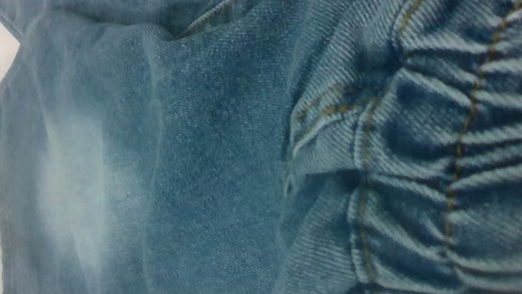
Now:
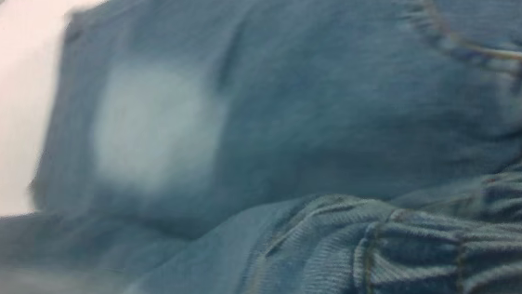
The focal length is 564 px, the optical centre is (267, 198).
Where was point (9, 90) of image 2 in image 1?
out of view
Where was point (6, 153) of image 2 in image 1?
out of view
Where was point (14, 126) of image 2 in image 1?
out of view
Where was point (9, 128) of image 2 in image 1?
out of view
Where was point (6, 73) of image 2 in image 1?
out of view
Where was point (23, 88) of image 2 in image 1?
out of view
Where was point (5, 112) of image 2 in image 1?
out of view
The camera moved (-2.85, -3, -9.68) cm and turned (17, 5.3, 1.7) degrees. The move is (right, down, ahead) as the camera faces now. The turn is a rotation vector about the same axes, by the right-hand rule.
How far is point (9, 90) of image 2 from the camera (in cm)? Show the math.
Same point in image 1: out of view, so can't triangulate
Estimated depth ≈ 64.1 cm
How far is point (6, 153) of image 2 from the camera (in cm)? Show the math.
Same point in image 1: out of view, so can't triangulate
Estimated depth ≈ 62.2 cm
